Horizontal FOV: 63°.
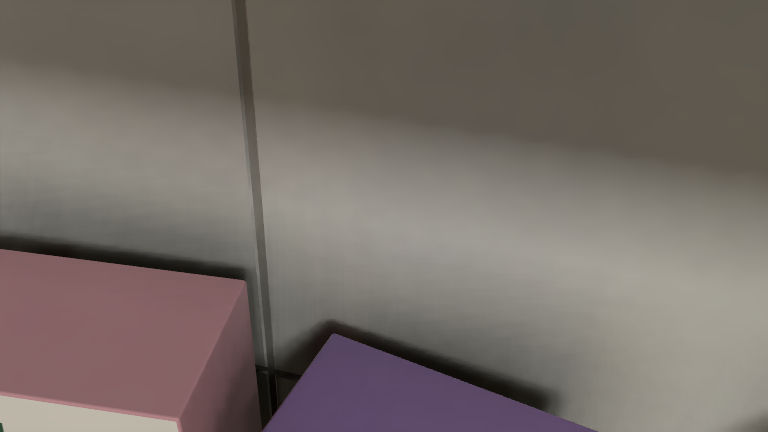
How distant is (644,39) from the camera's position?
0.144 metres

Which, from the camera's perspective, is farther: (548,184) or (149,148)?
(149,148)

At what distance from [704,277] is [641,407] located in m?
0.057

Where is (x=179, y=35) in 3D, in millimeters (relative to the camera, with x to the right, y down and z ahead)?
(-56, -50, 173)

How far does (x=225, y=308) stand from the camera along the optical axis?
0.573 ft

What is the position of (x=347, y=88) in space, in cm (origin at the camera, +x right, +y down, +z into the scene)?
(-1.0, -3.4, 17.0)

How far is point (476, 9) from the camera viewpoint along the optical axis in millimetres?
150

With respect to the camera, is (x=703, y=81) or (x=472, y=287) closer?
(x=703, y=81)

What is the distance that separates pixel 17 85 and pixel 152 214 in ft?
0.187

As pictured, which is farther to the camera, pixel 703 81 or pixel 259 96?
pixel 259 96

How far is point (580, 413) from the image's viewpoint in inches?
8.53

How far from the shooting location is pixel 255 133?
186 millimetres

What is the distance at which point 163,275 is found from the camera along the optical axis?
18.5 cm

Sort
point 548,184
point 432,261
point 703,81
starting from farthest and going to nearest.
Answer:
point 432,261 > point 548,184 > point 703,81

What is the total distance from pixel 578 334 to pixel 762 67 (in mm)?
93

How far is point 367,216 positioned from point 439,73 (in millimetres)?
52

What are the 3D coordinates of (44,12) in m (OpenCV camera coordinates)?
(-0.097, -0.058, 0.180)

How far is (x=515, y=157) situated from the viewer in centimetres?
16.9

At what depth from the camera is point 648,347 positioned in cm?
19.3

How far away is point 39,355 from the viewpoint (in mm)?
158

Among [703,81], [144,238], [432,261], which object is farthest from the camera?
[144,238]

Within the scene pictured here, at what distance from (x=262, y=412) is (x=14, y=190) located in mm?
128

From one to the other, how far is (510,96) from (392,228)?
0.183 feet
